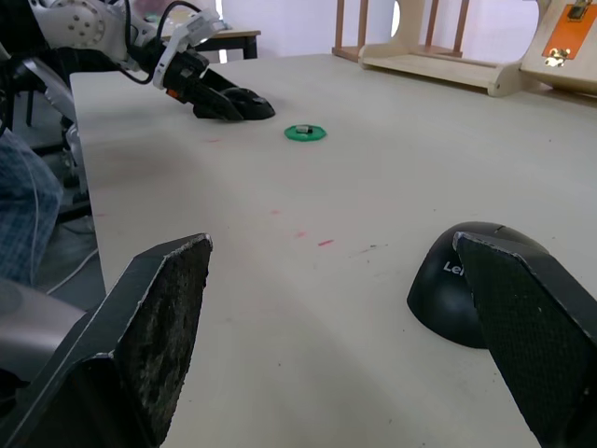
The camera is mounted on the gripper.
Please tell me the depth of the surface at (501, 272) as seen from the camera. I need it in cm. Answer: About 8 cm.
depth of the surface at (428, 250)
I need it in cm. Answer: About 24 cm.
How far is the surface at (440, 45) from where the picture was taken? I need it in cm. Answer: About 98 cm.
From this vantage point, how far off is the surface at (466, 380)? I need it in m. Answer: About 0.16 m.
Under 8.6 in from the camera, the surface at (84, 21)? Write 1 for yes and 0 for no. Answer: 0
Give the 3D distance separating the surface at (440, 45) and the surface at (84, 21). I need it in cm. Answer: About 88 cm.
